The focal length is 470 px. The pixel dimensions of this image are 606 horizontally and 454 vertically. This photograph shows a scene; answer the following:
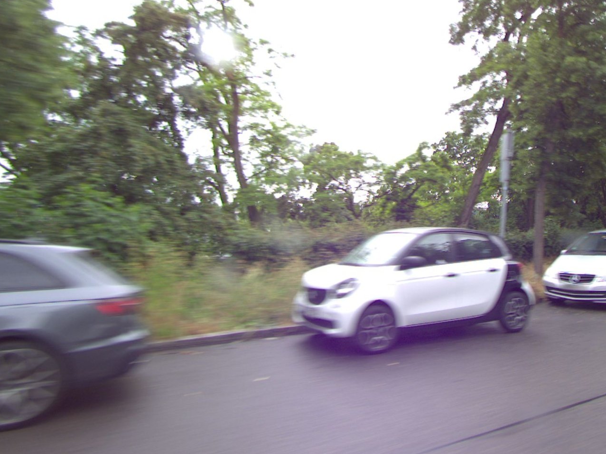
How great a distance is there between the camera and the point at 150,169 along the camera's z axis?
13759 millimetres

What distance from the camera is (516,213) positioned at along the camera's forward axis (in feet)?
86.6

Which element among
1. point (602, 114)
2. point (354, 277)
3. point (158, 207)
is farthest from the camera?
point (158, 207)

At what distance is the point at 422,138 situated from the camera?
18209mm

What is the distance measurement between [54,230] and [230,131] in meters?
8.04

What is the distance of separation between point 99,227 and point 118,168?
2035 mm

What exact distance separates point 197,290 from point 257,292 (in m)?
1.22

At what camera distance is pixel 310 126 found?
61.6 ft

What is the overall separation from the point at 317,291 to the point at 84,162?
8.02 meters

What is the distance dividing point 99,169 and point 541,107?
11.3 m

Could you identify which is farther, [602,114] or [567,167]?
[567,167]

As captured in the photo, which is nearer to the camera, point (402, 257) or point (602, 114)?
point (402, 257)

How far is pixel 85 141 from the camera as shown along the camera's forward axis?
11.7 metres

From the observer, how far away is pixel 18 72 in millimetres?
7249

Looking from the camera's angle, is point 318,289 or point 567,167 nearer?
point 318,289

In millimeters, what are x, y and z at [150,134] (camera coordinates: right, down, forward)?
(-4053, -2411, 13150)

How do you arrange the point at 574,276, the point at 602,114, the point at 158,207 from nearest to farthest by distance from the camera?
1. the point at 574,276
2. the point at 602,114
3. the point at 158,207

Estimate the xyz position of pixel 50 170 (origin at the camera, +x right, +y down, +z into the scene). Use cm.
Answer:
(-656, -145, 1318)

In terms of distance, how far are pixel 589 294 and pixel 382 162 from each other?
10.1 metres

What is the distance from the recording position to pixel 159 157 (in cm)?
1257

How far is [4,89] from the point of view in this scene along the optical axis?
23.5 feet

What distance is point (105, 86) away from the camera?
48.2 ft

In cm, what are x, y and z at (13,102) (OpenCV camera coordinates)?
(-414, -175, 730)
